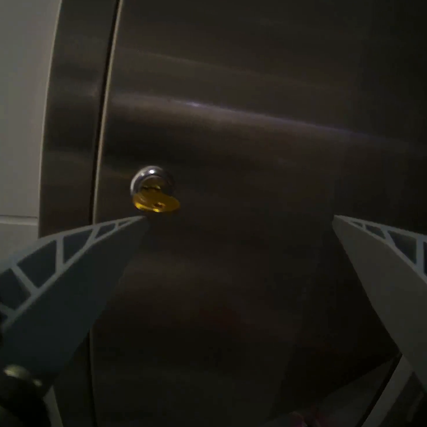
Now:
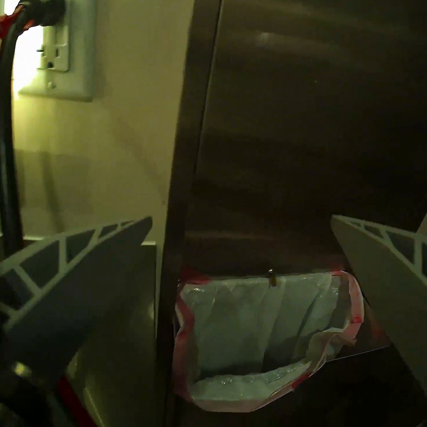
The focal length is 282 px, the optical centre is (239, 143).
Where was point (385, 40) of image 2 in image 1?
[342, 257]
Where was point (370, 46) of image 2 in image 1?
[323, 272]
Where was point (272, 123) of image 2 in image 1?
[197, 395]
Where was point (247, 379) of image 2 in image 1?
out of view
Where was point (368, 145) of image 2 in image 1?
[325, 363]
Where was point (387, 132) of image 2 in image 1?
[347, 341]
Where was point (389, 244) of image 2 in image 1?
on the gripper
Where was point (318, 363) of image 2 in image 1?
out of view
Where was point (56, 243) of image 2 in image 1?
on the gripper
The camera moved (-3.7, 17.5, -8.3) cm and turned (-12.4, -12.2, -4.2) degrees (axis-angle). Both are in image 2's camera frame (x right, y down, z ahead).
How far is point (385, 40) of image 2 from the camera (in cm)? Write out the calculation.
Match in image 1: (342, 257)
Lens distortion: too large to triangulate
Depth by eye ≈ 31.1 cm
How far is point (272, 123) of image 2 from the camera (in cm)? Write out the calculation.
Match in image 1: (197, 395)
Lens distortion: too large to triangulate
Depth by eye ≈ 32.2 cm
